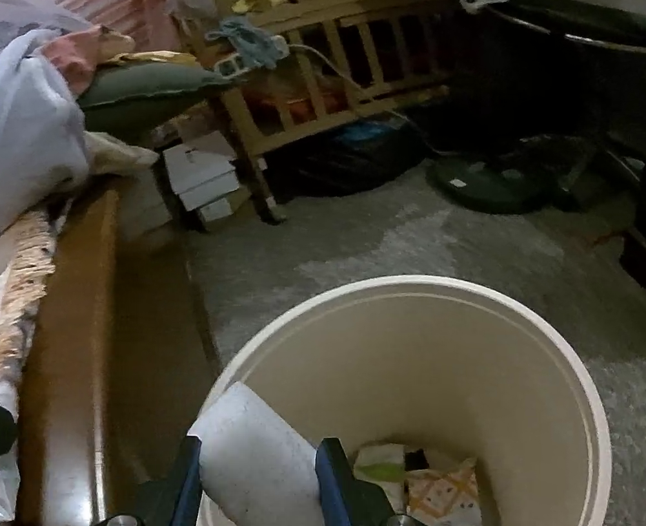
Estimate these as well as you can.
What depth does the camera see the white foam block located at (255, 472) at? Looking through the camera, the white foam block located at (255, 472) is about 3.8 in away.
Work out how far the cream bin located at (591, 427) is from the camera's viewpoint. The cream bin located at (591, 427) sits 7.3 in from the camera.
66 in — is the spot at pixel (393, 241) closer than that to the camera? Yes
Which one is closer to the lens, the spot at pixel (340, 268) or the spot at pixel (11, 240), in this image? Comparing the spot at pixel (340, 268) with the spot at pixel (11, 240), the nearer to the camera is the spot at pixel (11, 240).
